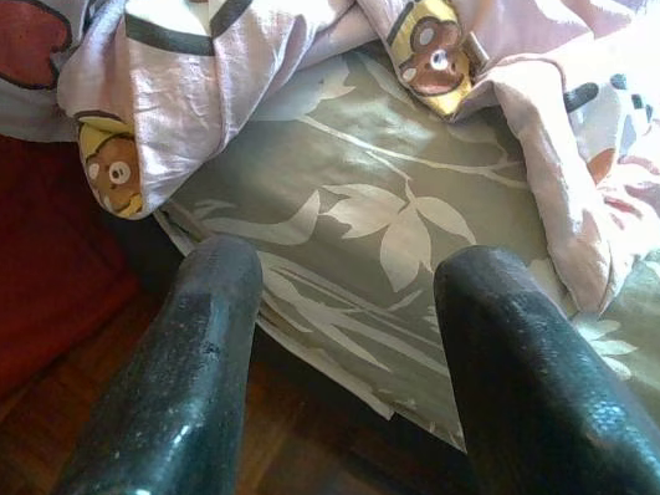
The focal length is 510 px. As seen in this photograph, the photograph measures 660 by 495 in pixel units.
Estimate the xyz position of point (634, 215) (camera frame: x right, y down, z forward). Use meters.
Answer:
(0.163, -0.017, 0.274)

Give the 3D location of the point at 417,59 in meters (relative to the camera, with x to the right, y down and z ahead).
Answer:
(0.052, -0.112, 0.300)

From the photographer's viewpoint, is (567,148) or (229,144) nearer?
(567,148)

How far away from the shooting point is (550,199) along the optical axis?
0.263 metres

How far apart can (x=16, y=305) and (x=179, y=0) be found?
0.425m

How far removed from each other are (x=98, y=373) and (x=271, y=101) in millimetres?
505

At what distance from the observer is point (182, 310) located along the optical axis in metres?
0.070

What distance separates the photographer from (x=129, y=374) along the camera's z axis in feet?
0.198

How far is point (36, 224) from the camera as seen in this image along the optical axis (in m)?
0.483

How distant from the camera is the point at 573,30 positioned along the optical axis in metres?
0.304

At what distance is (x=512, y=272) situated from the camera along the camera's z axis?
3.39 inches

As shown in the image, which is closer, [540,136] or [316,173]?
[540,136]

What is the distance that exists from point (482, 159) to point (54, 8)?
0.268 metres

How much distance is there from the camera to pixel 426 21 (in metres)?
0.294

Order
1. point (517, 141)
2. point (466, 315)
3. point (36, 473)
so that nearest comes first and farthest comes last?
point (466, 315), point (517, 141), point (36, 473)

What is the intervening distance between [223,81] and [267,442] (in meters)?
0.498

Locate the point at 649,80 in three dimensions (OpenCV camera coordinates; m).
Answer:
(0.192, -0.100, 0.305)

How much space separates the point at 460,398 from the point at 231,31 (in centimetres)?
22.3

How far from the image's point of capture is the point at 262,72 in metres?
0.263

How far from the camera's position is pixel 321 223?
312 millimetres

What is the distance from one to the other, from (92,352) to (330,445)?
33.5 centimetres

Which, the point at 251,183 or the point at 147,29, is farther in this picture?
the point at 251,183

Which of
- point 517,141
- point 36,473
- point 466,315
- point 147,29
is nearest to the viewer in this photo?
point 466,315
